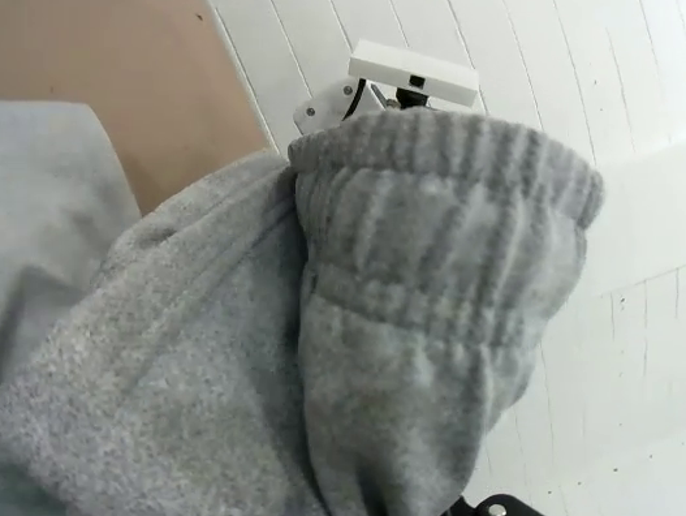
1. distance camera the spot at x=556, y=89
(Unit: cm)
About 154.8 cm.
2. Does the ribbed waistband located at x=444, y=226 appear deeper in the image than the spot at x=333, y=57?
no
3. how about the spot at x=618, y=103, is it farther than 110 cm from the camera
yes
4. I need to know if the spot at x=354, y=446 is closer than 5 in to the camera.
yes
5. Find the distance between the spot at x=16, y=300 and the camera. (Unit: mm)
Roughly 202 mm.
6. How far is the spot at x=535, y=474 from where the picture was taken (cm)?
Its depth is about 244.5 cm.
